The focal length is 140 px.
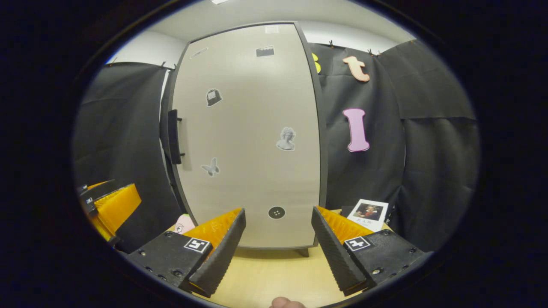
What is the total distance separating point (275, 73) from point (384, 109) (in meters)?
0.822

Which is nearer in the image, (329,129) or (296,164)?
(296,164)

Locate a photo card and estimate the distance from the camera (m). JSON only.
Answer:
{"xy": [370, 214], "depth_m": 0.419}

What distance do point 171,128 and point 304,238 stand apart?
496mm

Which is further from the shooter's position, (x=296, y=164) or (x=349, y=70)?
(x=349, y=70)

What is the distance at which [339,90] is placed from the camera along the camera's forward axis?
684 mm

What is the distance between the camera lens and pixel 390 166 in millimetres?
683

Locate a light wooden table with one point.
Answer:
(274, 273)

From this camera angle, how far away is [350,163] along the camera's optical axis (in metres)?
0.728

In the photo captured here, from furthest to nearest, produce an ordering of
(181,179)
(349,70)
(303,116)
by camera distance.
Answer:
(349,70) > (181,179) > (303,116)

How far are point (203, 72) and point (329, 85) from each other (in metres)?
0.720

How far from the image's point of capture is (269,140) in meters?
0.289

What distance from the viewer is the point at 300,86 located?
26.0 centimetres

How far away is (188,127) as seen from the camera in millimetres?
296

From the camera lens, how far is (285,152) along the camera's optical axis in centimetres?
29.0

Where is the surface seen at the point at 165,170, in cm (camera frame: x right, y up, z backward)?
(-86.8, -11.9, -83.1)

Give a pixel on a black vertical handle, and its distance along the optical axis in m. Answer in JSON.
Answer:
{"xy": [173, 137], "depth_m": 0.267}

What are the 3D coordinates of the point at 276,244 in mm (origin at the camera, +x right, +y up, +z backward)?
(4, -302, -343)

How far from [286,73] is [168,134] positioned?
330 millimetres

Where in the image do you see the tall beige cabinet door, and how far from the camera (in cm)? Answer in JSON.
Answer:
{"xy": [252, 137], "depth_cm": 29.0}

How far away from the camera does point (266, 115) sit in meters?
0.279
